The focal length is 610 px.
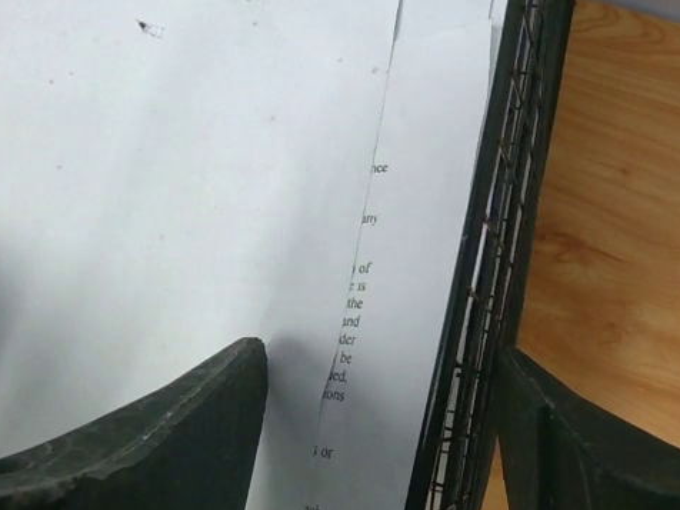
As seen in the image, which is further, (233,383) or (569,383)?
(569,383)

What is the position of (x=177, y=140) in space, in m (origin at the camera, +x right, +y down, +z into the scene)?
(-0.046, -0.032, 0.182)

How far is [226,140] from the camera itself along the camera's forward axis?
17.4 centimetres

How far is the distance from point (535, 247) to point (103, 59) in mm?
246

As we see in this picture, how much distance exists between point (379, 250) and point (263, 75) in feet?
0.204

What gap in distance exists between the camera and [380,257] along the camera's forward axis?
0.477 feet

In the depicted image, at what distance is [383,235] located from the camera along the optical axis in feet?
0.480

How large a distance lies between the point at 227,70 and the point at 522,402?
0.123 metres

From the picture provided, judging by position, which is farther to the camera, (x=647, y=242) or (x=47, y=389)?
(x=647, y=242)

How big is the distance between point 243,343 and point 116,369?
0.200 ft

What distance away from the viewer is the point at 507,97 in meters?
0.140

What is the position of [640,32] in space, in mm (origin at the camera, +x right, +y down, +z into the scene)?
(179, -133, 353)

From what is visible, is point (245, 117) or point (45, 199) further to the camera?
point (45, 199)

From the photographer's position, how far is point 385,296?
14.3 cm

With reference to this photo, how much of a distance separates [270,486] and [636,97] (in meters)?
0.314

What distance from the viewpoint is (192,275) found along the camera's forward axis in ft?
0.567

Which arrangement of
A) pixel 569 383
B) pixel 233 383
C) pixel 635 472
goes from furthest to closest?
pixel 569 383 > pixel 233 383 > pixel 635 472

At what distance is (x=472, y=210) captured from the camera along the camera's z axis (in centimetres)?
13.8

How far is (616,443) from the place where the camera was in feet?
0.260

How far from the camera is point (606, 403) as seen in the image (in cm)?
32.0

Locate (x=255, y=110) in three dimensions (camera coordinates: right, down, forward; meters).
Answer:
(-0.022, -0.039, 0.171)

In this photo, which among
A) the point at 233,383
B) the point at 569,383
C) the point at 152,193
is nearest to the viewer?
the point at 233,383

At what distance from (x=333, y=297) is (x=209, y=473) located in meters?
0.054
